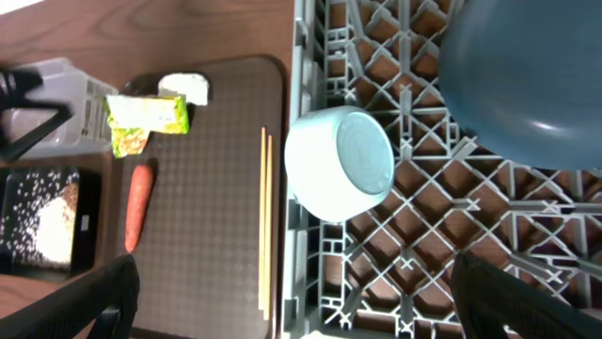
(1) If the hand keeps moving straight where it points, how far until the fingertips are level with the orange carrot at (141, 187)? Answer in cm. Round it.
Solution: 33cm
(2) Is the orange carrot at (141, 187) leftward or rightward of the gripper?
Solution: Left
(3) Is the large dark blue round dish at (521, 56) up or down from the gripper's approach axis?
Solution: Up
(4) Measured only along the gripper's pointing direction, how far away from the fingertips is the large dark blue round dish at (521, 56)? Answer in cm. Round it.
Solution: 19cm
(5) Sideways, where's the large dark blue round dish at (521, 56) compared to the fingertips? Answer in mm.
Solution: 180mm to the right
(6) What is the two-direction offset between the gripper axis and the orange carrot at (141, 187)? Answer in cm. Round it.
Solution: 24cm to the left, then 14cm down
